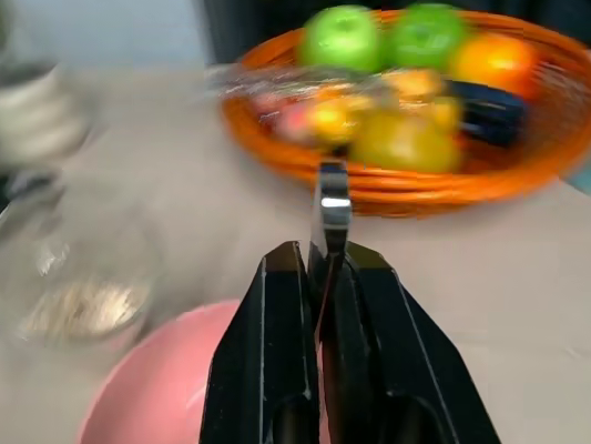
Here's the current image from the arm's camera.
Input: i need the depth for the spot at column 439, row 330
Output: about 6.8 cm
Input: quick q: the spot at column 432, row 8 farther from cam than the spot at column 344, row 251? Write 1 for yes and 0 for no.
Output: 1
Input: What depth would a depth sensor at the camera report for the spot at column 3, row 121?
Output: about 38.8 cm
Input: how far between the spot at column 410, row 17 and the spot at column 439, row 330
Output: about 37.5 cm
Input: Find out if the spot at column 373, row 346 is farther than 3.4 cm from the camera
Write 1 for yes and 0 for no.
Output: 1
Input: Estimate depth: the spot at column 368, row 312.
Output: about 6.9 cm
